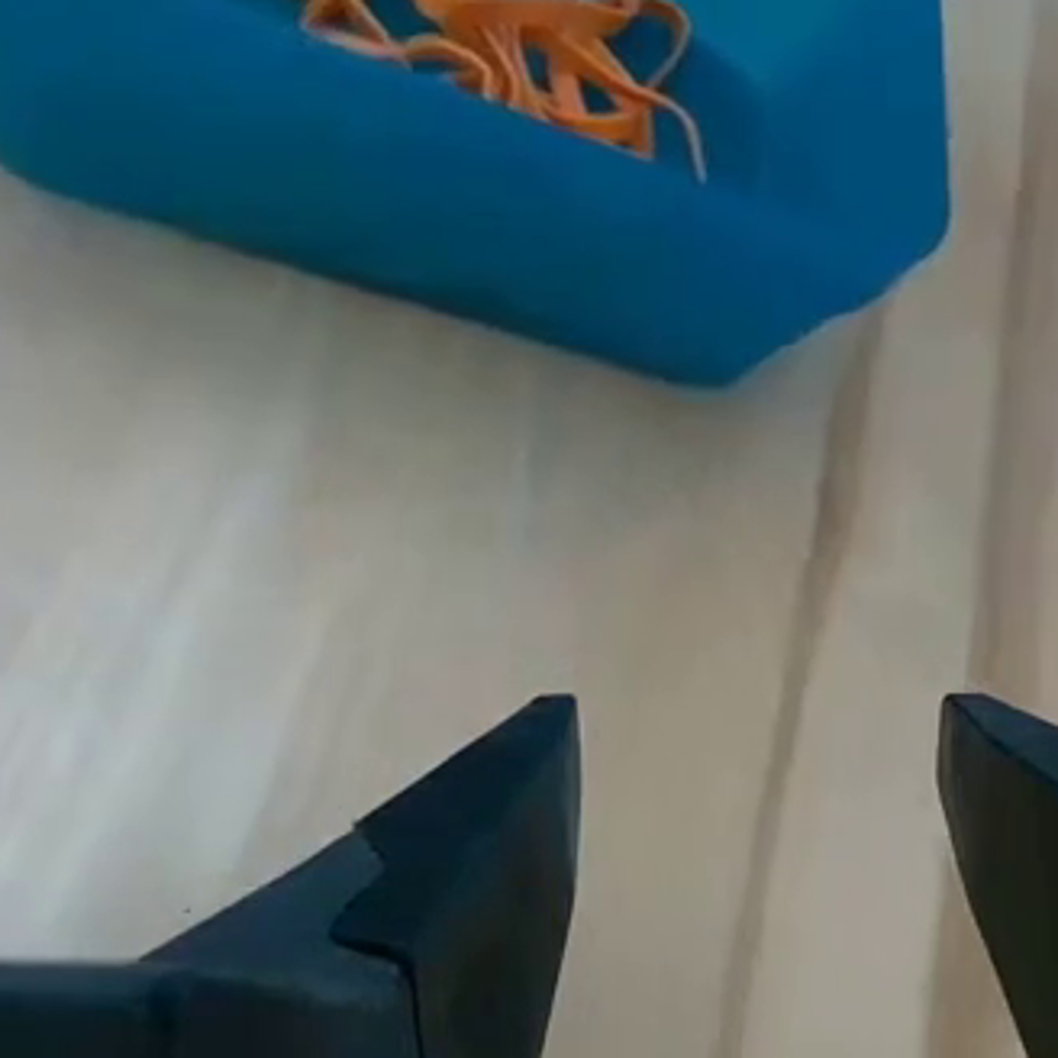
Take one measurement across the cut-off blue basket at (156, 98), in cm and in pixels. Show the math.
True size ~ 17.1 cm
Opposite edges: (40, 185), (943, 185)
Apparent size = 943 - 40 = 903 px
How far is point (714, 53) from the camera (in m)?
0.279
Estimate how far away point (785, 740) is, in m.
0.226
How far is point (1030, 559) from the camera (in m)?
0.272
